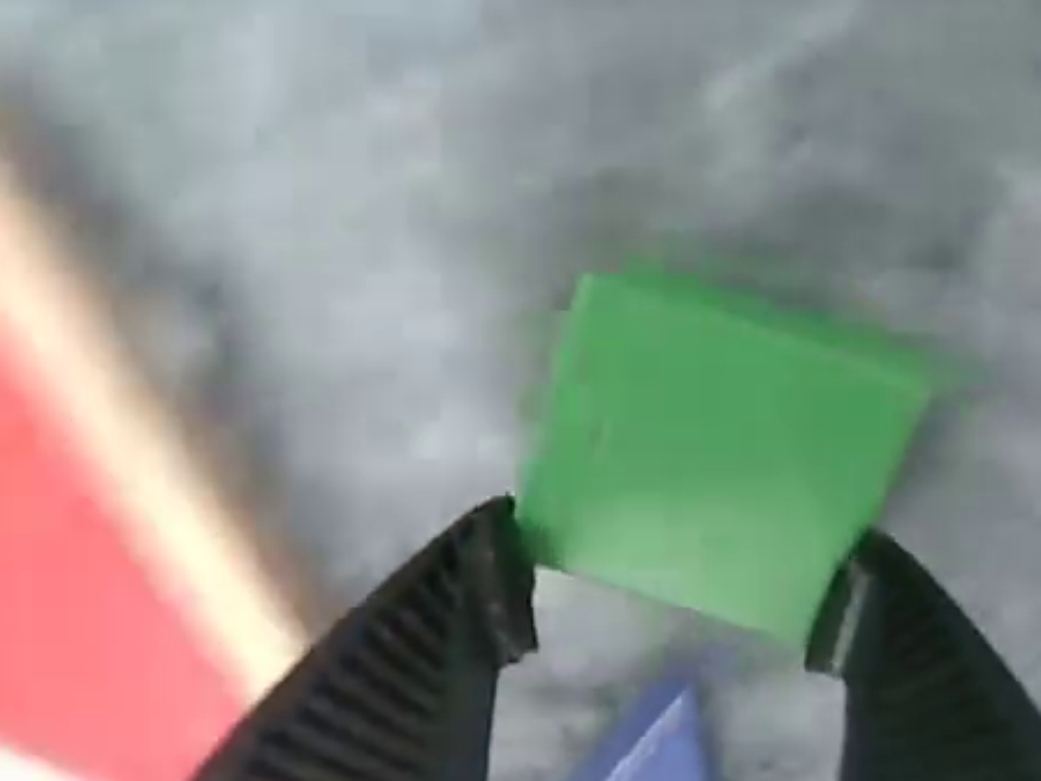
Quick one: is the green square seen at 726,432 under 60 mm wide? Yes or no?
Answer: yes
